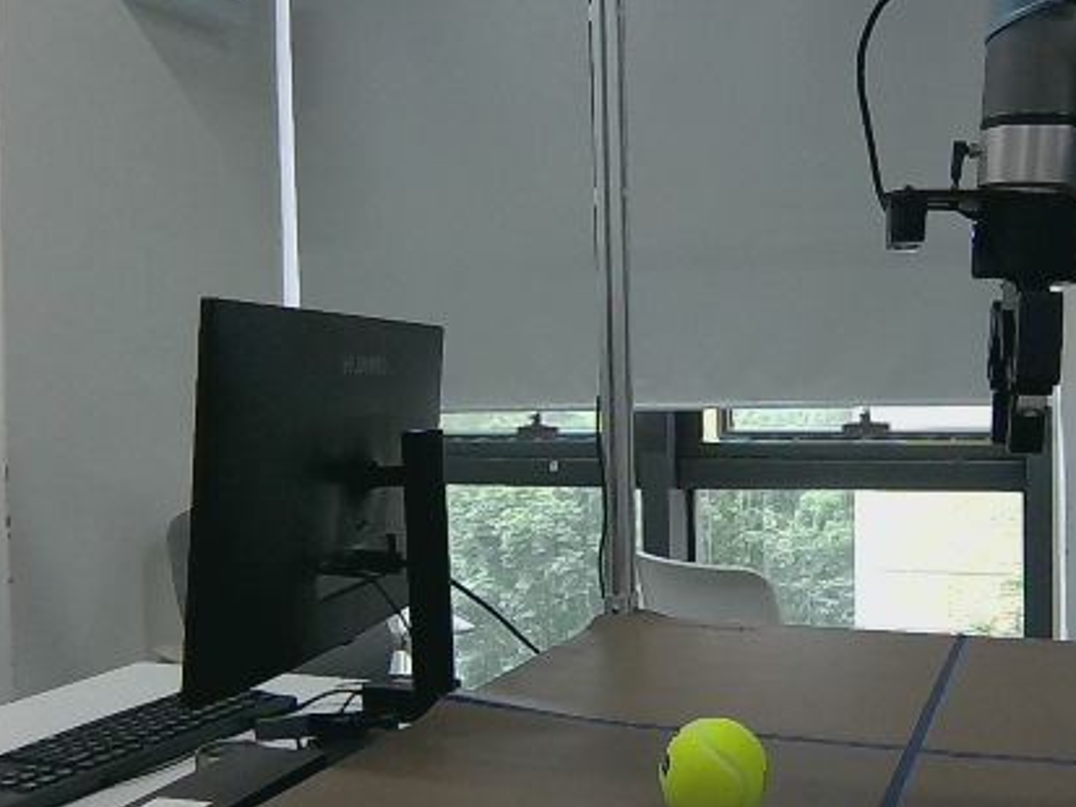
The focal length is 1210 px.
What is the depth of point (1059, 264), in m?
0.76
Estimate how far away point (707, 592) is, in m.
2.10
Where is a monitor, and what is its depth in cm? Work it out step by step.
Location: (316, 454)
Edge pixels: (319, 655), (336, 312)
Apparent size = √((336 - 319)² + (655 - 312)²) = 343 px
Physical size ≈ 31.4 cm
Distance from the camera = focal length · physical size / apparent size = 1210 · 31.4 / 343 = 110.8 cm
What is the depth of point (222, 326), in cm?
93.0
